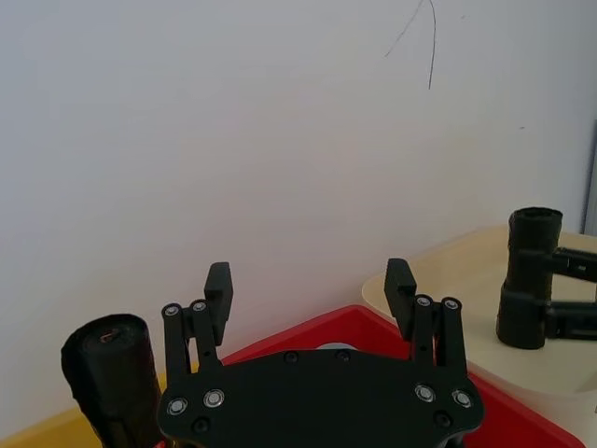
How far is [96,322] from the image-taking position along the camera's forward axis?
260mm

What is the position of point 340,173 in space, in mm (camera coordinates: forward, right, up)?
(420, 48, 59)

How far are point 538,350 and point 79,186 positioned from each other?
1.638 feet

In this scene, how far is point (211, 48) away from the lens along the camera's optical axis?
0.312m

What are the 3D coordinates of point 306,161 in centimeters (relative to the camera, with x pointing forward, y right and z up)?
(39.3, 0.9, 6.8)

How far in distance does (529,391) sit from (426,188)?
28.4cm

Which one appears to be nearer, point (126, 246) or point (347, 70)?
point (126, 246)

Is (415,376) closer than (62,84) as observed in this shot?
Yes

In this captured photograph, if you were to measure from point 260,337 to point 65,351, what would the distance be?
223 millimetres

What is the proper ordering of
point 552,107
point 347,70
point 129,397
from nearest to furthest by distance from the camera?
point 129,397 → point 347,70 → point 552,107

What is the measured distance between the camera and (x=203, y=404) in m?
0.108

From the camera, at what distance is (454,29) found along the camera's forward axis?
45.0 cm

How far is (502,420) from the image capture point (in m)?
0.281

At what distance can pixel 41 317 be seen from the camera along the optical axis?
0.969 feet

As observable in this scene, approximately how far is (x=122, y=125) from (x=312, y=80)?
7.28 inches

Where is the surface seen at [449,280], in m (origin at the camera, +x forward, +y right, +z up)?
(0.557, 0.231, -0.084)

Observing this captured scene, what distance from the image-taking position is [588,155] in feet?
2.381

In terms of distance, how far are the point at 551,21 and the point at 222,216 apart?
1.890ft

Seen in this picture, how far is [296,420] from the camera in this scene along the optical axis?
0.103m

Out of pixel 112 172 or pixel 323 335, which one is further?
pixel 323 335

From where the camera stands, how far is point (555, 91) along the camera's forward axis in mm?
604

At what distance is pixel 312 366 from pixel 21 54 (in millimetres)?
285

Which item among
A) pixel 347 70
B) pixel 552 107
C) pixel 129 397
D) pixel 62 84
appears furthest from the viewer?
pixel 552 107
